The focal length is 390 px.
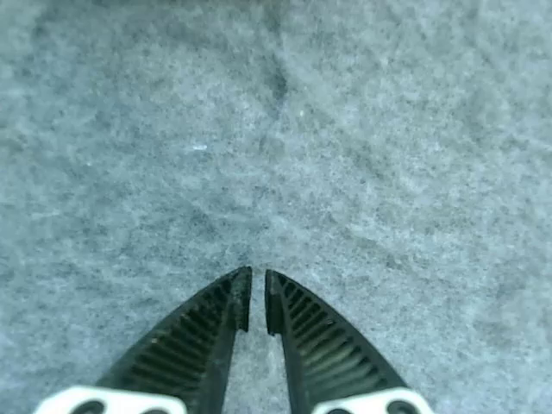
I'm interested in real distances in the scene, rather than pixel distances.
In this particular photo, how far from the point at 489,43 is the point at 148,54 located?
127 mm

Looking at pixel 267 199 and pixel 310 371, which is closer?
pixel 310 371

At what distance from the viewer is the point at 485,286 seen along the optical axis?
0.139 meters

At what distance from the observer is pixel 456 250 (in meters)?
0.140

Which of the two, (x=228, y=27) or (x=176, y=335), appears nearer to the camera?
(x=176, y=335)

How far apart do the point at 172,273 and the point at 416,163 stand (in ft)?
0.307

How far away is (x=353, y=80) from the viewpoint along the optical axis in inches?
5.59

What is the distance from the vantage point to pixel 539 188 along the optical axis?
0.475 ft

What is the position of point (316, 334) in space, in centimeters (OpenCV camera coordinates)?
(0.7, 3.1, 9.5)

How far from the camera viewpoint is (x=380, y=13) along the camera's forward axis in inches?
5.76

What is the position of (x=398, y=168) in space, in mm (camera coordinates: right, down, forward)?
(40, -14, 140)

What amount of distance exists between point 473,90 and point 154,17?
0.119m

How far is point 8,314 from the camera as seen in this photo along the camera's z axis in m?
0.122

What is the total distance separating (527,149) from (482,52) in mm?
41

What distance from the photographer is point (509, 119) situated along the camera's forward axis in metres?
0.146

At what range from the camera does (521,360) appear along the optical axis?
0.138m

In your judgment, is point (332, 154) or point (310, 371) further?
point (332, 154)

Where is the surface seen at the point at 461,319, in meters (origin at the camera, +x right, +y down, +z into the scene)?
(0.062, 0.039, 0.137)

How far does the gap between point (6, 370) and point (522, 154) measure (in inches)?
7.50

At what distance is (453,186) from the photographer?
0.142 m

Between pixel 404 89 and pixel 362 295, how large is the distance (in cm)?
7.6
